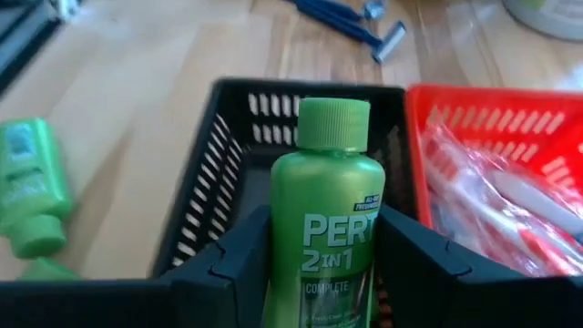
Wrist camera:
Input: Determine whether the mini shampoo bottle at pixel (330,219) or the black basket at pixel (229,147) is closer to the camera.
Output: the mini shampoo bottle
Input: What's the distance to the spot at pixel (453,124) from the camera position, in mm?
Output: around 178 mm
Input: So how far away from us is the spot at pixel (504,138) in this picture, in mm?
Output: around 181 mm
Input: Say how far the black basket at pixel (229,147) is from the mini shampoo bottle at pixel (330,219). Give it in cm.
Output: around 11.4 cm
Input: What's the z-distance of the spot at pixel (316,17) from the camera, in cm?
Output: around 29.1 cm
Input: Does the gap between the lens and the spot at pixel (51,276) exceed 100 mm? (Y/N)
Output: Y
